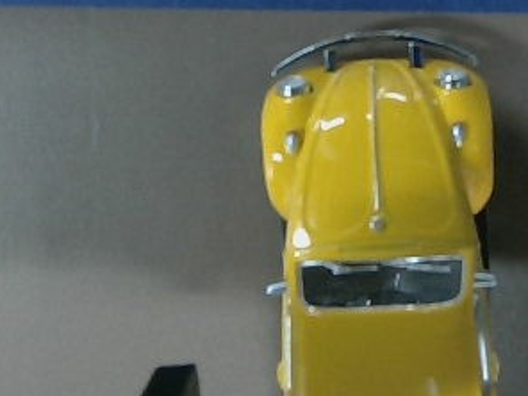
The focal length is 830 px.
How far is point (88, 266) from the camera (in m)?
0.194
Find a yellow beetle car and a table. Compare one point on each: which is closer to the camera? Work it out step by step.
Yellow beetle car: at (387, 318), depth ≈ 15.6 cm
Table: at (20, 193), depth ≈ 19.3 cm
Comparison: 15.6 < 19.3
Answer: yellow beetle car
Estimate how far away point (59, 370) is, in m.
0.197
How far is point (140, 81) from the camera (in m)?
0.190
